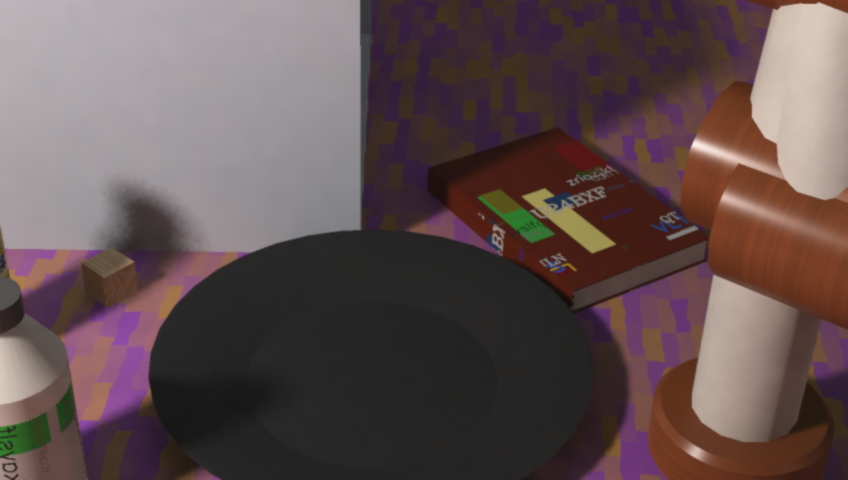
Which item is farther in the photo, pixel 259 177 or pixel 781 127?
pixel 259 177

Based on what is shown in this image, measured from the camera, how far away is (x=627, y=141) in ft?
3.51

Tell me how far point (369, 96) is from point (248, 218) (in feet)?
0.78

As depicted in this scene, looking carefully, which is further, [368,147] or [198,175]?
[368,147]

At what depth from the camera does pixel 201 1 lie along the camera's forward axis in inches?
32.60

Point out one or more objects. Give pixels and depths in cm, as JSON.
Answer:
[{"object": "plate", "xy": [371, 363], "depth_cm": 83.5}]

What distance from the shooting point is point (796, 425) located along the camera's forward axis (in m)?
0.75

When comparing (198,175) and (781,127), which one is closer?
(781,127)

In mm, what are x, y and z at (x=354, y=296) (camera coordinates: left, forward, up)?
(45, 888, -37)

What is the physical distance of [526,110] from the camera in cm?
110.7

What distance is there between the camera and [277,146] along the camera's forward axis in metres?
0.89

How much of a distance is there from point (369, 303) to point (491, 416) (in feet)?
0.43

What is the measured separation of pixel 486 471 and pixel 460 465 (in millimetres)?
19

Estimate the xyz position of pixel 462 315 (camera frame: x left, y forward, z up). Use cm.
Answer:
(-2.5, 87.4, -4.8)

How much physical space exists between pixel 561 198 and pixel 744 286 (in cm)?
29.9

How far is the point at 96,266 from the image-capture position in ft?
2.88

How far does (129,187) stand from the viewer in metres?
0.90

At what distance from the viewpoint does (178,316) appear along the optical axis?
0.84 metres
